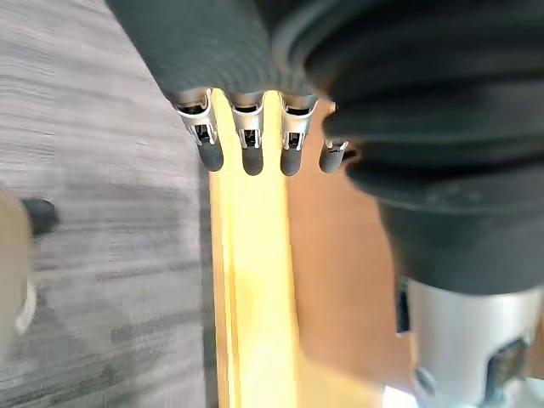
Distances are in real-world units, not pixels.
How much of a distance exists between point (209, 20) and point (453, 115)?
57 millimetres

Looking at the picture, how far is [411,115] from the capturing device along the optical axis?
0.051m

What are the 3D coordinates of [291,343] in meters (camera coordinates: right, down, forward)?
(0.021, 0.256, 0.500)

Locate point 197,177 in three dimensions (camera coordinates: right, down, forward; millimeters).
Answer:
(-203, -86, 627)

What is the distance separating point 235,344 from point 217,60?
47.7 centimetres

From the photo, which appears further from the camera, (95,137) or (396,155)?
(95,137)

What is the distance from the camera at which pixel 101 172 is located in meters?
0.511

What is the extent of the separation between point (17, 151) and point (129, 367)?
44.4 cm

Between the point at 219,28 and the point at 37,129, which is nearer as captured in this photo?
the point at 219,28

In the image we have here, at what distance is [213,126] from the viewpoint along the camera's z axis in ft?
0.465

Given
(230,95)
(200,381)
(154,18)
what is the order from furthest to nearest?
(200,381), (230,95), (154,18)

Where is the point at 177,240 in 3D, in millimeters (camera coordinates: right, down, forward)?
(-234, 63, 582)

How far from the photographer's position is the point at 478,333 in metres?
0.065

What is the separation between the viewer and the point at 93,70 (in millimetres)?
522

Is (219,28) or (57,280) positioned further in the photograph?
(57,280)

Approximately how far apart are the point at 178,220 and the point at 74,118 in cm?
27.4

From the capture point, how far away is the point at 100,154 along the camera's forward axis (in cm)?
51.3

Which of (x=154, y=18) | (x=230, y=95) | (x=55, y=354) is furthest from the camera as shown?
(x=55, y=354)

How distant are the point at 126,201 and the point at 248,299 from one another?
32.5cm

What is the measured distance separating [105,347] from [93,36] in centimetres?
62.6

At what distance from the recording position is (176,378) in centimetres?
55.0

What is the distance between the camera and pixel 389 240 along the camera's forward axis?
0.249ft

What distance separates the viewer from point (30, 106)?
45.6 cm
